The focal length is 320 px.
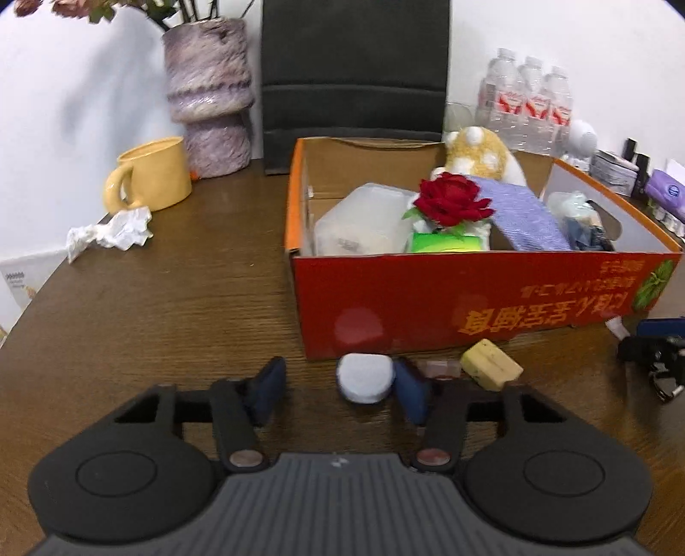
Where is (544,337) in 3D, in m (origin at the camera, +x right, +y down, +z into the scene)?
(0.141, 0.035, 0.187)

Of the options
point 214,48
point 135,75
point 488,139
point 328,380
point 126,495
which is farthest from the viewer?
point 135,75

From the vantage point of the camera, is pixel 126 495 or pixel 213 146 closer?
pixel 126 495

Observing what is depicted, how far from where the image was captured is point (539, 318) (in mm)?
173

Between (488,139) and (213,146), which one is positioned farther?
(213,146)

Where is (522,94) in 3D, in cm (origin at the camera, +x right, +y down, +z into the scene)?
(31.9, -33.8, 41.9)

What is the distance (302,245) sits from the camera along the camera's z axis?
146 mm

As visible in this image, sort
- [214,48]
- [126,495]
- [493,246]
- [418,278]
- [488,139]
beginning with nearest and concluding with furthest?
[126,495], [418,278], [493,246], [488,139], [214,48]

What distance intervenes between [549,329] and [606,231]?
184 mm

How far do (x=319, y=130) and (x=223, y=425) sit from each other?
41.4 cm

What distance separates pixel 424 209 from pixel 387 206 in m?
0.032

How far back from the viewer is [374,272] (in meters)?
0.136

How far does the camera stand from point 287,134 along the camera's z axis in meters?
0.399

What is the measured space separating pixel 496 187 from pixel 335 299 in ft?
0.699

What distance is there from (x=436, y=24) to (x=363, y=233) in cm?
34.4

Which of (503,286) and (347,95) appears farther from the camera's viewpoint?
(347,95)

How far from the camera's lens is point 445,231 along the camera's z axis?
211mm

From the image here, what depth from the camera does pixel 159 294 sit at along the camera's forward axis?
22.7cm

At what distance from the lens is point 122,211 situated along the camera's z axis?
0.299m

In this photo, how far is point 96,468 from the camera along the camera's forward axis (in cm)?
4.4

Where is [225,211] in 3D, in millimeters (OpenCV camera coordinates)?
(-129, -85, 337)

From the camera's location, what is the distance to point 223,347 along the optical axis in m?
0.187

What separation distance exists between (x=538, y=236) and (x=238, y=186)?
0.359 meters
